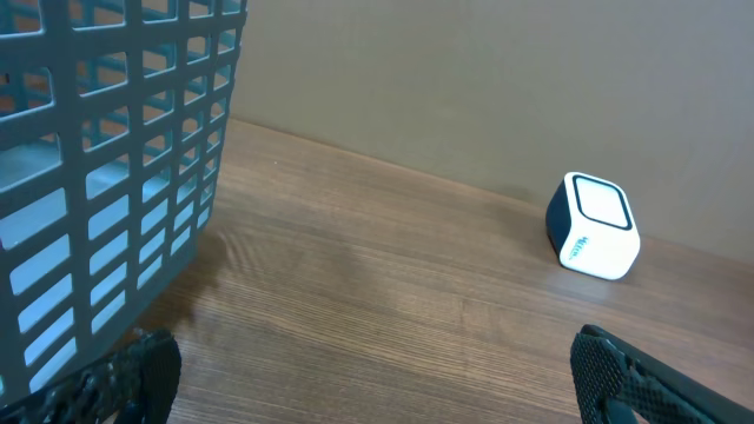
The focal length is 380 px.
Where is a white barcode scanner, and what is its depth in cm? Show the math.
Pixel: (593, 233)
Endpoints: (547, 210), (638, 241)
Size in pixels = sqrt((638 - 547)^2 + (241 - 210)^2) = 96 px
Real size: about 11.7 cm
Depth = focal length * real size / size in pixels = 380 * 11.7 / 96 = 46.3 cm
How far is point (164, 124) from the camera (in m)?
0.200
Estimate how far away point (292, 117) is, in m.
0.610
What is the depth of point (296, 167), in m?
0.530
